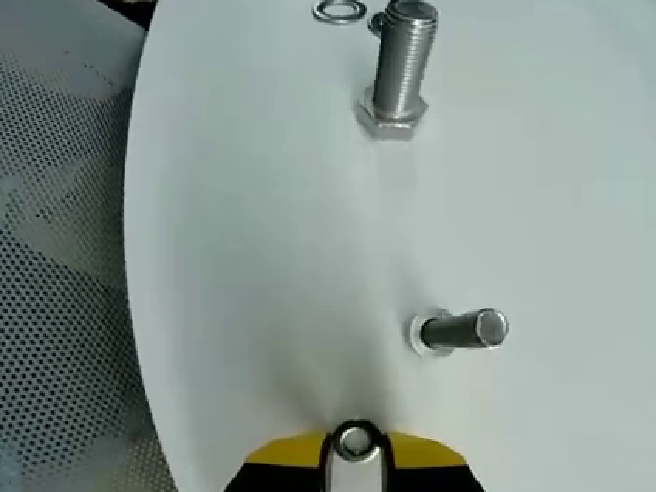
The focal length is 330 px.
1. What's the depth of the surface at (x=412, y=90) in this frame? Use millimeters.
124
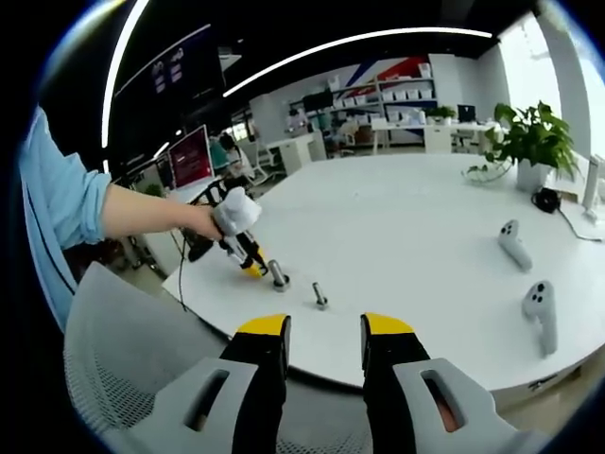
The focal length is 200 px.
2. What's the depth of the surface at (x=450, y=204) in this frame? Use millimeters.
497
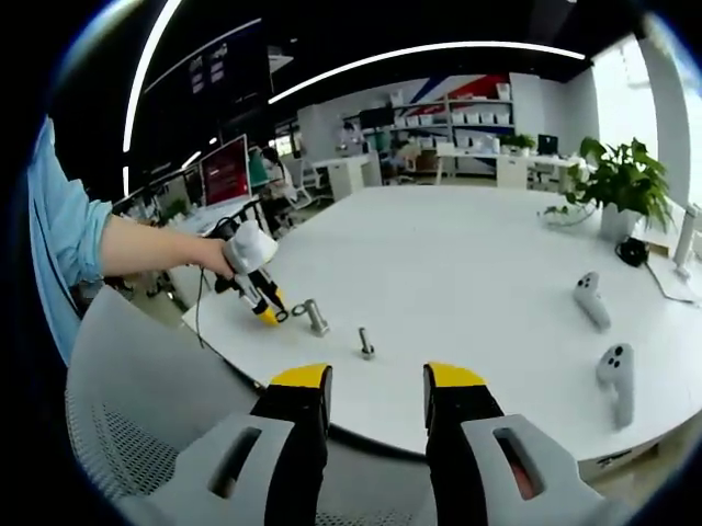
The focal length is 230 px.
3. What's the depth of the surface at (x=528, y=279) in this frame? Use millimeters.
403
